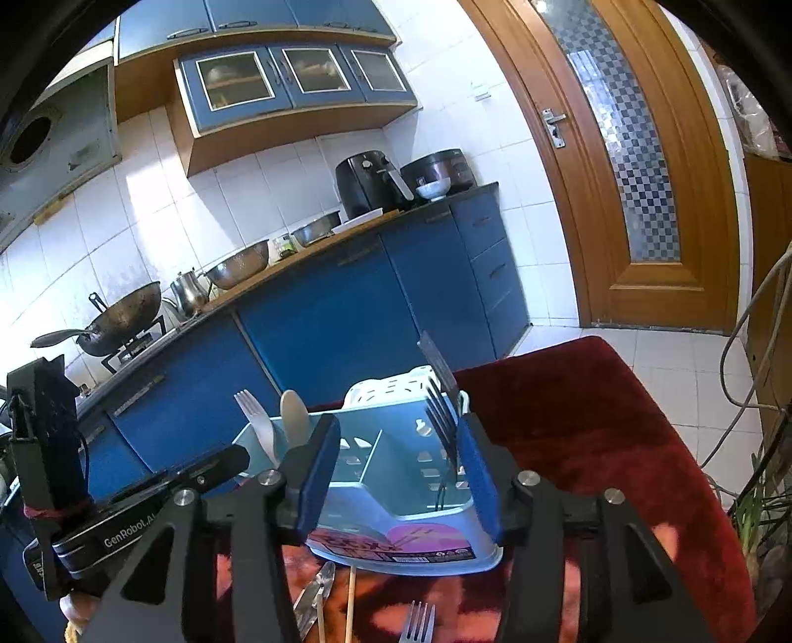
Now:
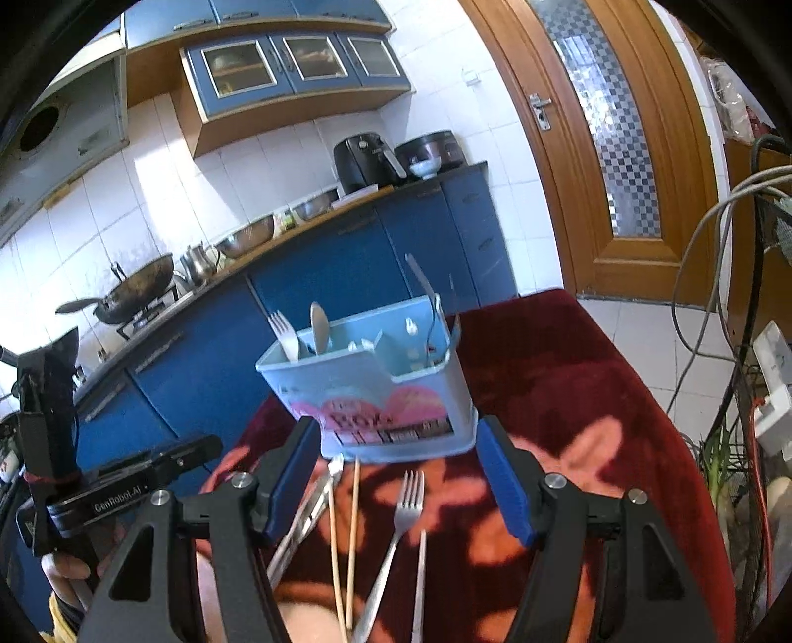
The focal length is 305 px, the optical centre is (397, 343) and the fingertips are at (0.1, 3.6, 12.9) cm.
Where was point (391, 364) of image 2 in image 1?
[395, 473]
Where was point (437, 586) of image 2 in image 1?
out of view
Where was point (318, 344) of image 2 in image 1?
[294, 441]
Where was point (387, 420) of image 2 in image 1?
[389, 548]
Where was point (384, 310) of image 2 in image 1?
[386, 400]
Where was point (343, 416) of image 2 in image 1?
[332, 538]
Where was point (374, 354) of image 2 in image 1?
[366, 492]
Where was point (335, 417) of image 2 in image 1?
[322, 537]
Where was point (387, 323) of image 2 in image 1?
[390, 422]
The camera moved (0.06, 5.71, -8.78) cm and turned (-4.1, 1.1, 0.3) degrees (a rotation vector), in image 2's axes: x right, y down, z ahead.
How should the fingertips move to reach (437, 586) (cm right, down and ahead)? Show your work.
In image 1: out of view, so can't triangulate
Depth by eye ≈ 16.5 cm
Right of the camera ≈ 2.9 cm
Down from the camera ≈ 17.4 cm
From the fingertips = (right, down, depth) - fingertips = (2.9, 17.4, 16.5) - (0.1, 3.6, 12.9) = (2.8, 13.8, 3.6) cm
Is that point where the fingertips would close? no
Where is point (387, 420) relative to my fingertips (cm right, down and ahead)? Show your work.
In image 1: (389, 548)
Lens distortion: too large to triangulate
Depth by eye ≈ 27.1 cm
Right of the camera = (x - centre x) * depth / focal length = (387 - 397) * 27.1 / 305 = -0.9 cm
Down from the camera = (y - centre y) * depth / focal length = (420 - 343) * 27.1 / 305 = 6.8 cm
From the fingertips = (right, down, depth) - fingertips = (-0.9, 6.8, 27.1) - (0.1, 3.6, 12.9) = (-1.0, 3.2, 14.2) cm
Is that point where the fingertips would close? no
